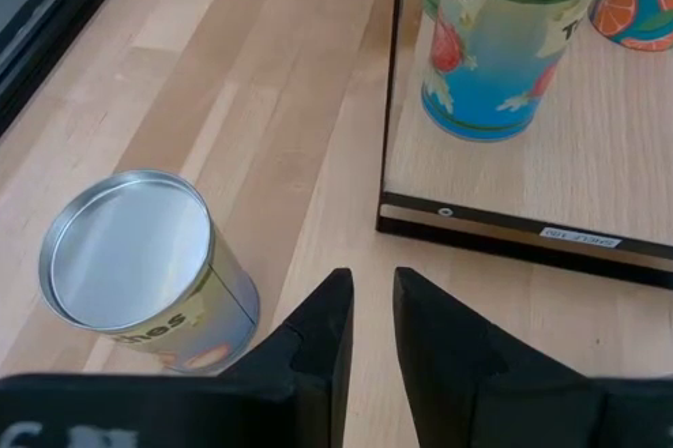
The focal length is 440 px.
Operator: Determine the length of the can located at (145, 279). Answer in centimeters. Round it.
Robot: 11 cm
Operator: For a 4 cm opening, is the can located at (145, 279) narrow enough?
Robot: no
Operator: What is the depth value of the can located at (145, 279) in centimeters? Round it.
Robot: 17 cm
